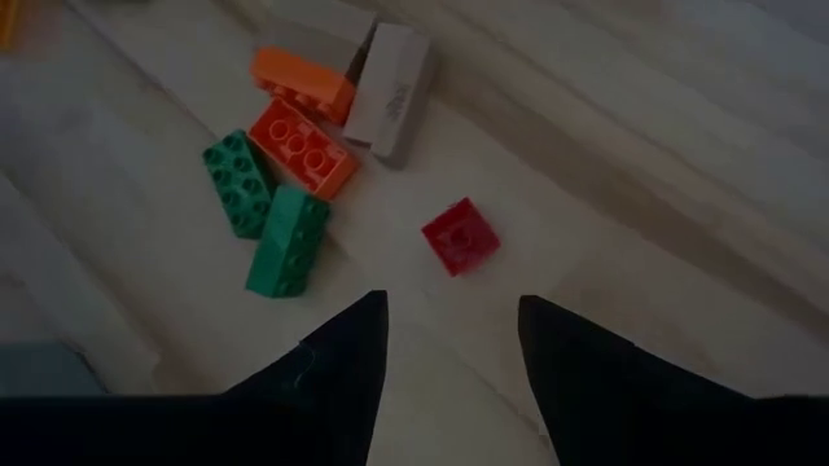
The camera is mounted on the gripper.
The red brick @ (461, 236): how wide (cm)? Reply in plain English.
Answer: 3.2 centimeters wide.
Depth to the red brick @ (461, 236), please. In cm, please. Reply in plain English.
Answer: About 22.9 centimeters.
